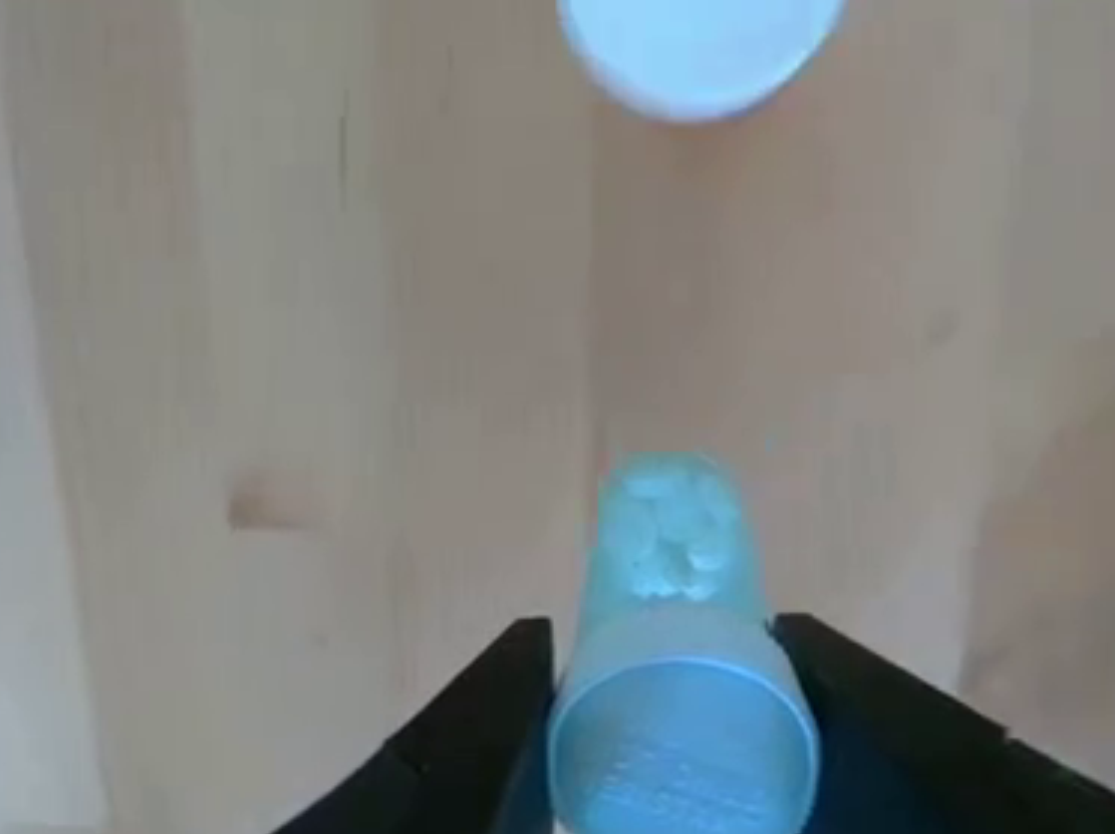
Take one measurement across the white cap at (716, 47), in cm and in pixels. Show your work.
Real span ~ 3.8 cm
Edges: (575, 47), (817, 47)
Apparent span = 817 - 575 = 242 px
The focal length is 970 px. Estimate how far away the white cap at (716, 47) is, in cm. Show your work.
Depth = focal length * real span / apparent span = 970 * 3.8 / 242 = 15.2 cm
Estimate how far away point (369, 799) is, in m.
0.07
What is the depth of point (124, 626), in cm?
26.6
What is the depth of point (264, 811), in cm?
27.8
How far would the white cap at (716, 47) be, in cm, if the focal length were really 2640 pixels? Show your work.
Depth = focal length * real span / apparent span = 2640 * 3.8 / 242 = 41.5 cm
